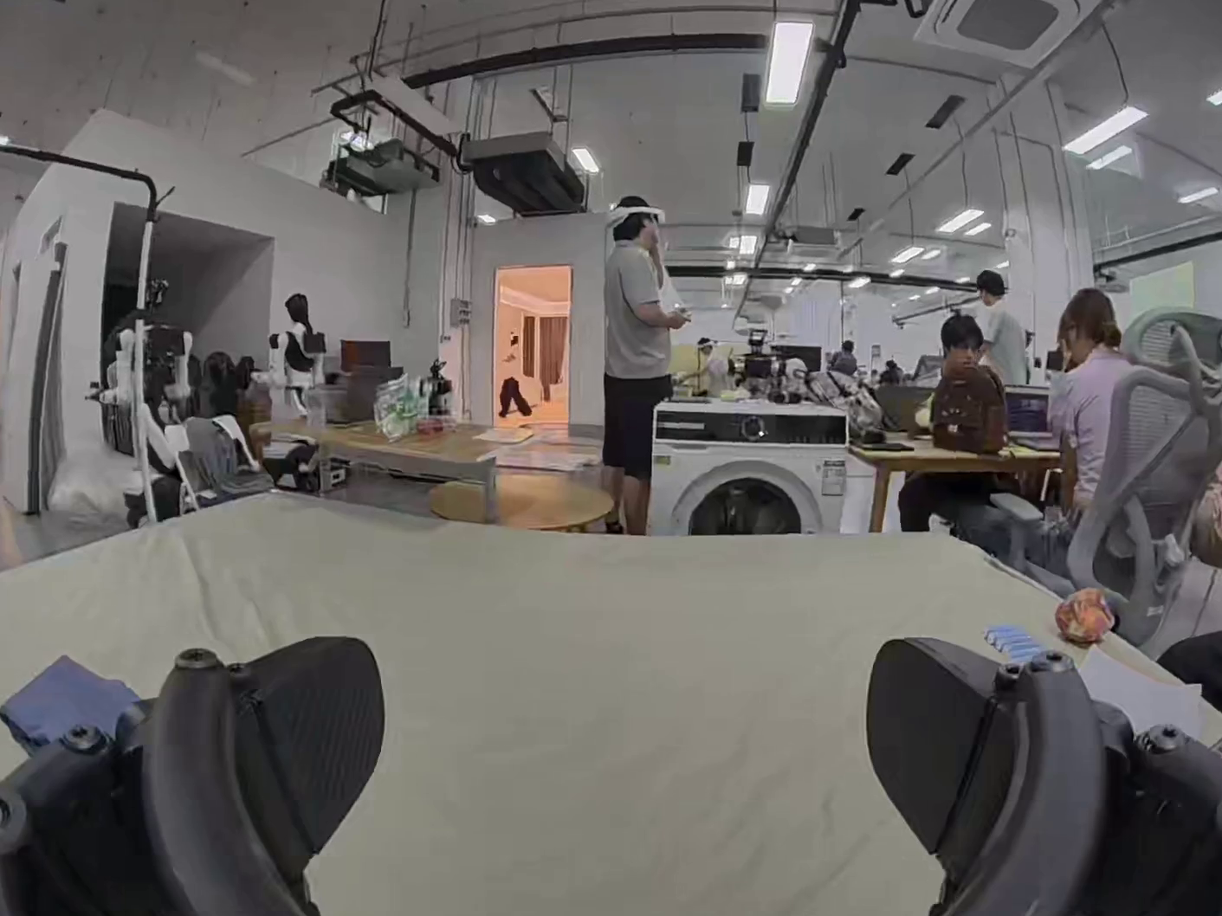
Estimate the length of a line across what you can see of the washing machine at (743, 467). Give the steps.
Actual size ≈ 58.5 cm
Endpoints: (653, 467), (848, 467)
Apparent size = 848 - 653 = 195 px
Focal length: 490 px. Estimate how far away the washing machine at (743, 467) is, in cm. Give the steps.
Distance from the camera = focal length × actual size / apparent size = 490 × 58.5 / 195 = 147.0 cm
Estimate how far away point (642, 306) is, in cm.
206.5
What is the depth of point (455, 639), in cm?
62.9
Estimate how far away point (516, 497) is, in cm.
200.8
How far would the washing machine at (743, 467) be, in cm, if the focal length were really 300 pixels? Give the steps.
Distance from the camera = focal length × actual size / apparent size = 300 × 58.5 / 195 = 90.0 cm
